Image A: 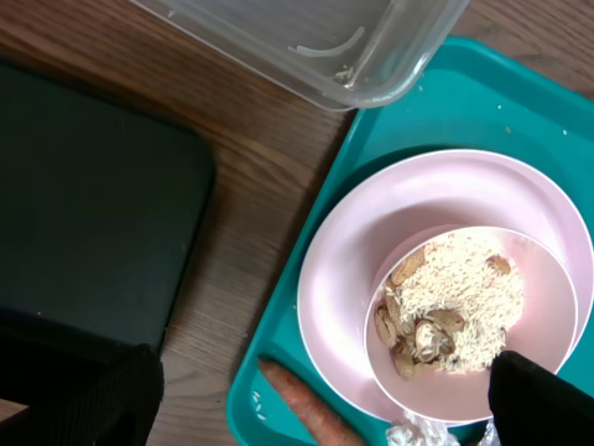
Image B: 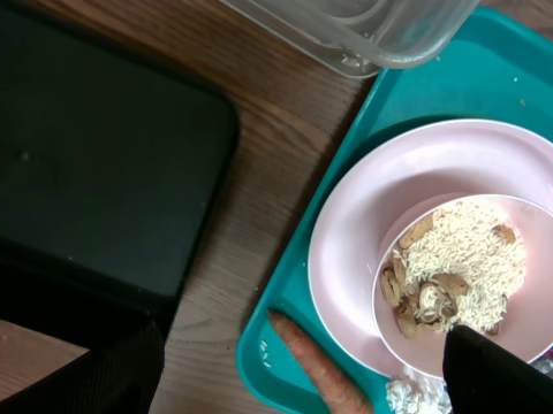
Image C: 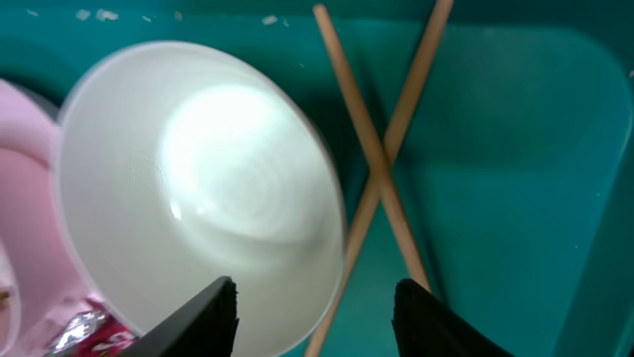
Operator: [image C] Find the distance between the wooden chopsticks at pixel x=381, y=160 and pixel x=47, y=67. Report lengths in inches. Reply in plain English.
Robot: Roughly 7.7 inches in a straight line.
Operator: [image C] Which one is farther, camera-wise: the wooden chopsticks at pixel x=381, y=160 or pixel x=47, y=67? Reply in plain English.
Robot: The farther one is pixel x=47, y=67.
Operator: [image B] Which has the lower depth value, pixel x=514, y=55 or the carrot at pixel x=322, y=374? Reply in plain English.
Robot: Pixel x=514, y=55 is closer.
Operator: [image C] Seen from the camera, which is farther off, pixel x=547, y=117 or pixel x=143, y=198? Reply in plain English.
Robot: It would be pixel x=143, y=198.
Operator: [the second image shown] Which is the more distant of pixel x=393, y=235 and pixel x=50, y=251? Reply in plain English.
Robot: Pixel x=50, y=251 is further away.
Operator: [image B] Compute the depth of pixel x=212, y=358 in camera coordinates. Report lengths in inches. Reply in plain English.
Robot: 11.7 inches from the camera.
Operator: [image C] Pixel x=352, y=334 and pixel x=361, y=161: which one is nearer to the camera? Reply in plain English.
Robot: Should be pixel x=361, y=161.
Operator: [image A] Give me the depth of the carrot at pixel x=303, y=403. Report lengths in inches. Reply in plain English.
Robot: 10.5 inches from the camera.
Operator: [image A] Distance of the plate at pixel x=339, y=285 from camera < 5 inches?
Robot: No.
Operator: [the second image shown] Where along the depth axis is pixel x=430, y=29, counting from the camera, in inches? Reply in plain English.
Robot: It's about 5.0 inches away.
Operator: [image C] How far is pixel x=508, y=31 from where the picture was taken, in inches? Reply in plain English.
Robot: It's 4.5 inches away.
